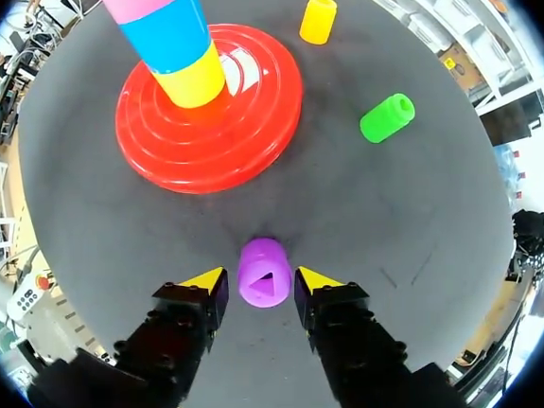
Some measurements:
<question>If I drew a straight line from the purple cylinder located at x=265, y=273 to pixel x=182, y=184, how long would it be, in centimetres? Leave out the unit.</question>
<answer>8.4</answer>
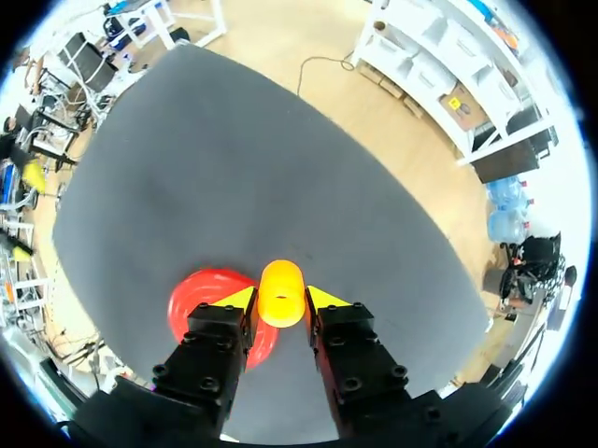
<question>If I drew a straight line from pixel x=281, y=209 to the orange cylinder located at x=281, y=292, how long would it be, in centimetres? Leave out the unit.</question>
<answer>18.0</answer>
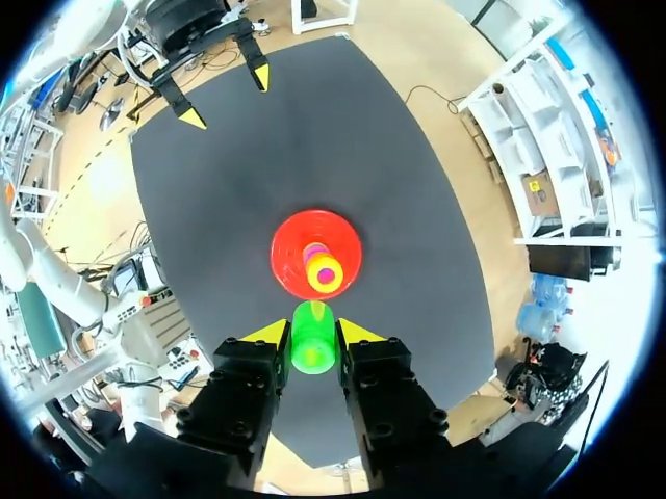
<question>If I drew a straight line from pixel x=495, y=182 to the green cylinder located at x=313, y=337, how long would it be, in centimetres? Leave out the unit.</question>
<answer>177.4</answer>
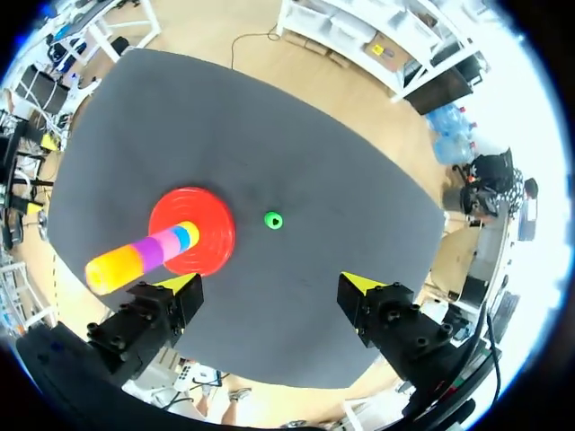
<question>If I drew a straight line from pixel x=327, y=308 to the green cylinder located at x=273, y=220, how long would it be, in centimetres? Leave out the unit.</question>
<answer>24.6</answer>
